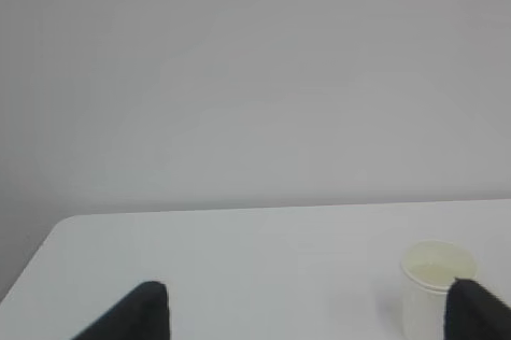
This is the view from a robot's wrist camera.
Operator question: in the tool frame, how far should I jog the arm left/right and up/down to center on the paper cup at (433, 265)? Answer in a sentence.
Move the gripper 12.9 cm to the right and 19.3 cm down.
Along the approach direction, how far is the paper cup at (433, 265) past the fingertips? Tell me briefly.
Roughly 35.9 cm ahead of the tips.
